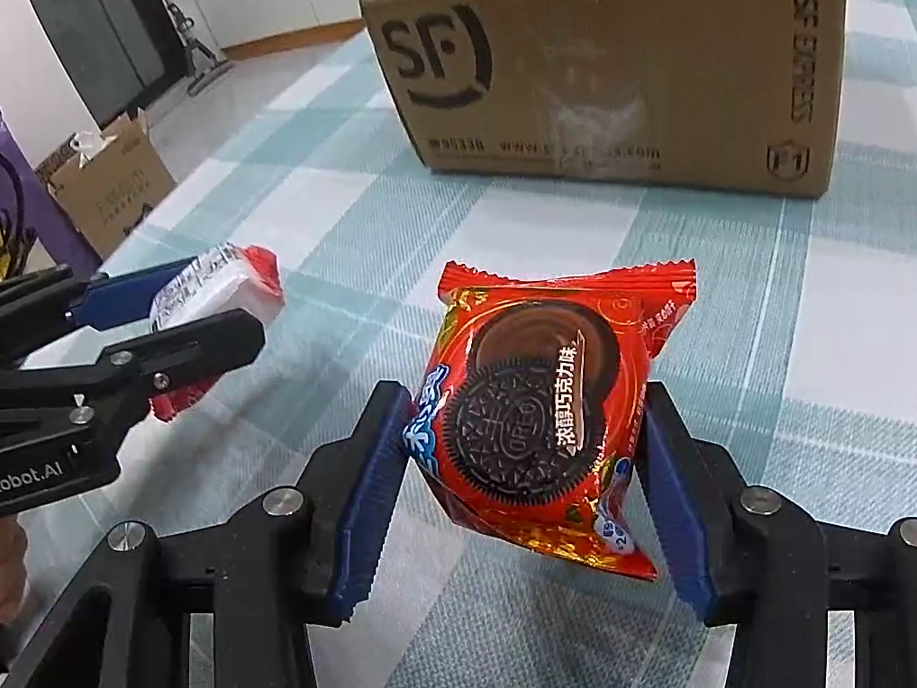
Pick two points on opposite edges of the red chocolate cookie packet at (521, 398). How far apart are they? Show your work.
Physical size ≈ 4.3 cm
Edge pixels: (424, 385), (640, 416)
Size in pixels = √((640 − 424)² + (416 − 385)²) = 218 px
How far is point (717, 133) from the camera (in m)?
0.23
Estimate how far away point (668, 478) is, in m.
0.09
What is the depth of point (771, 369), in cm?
18.1
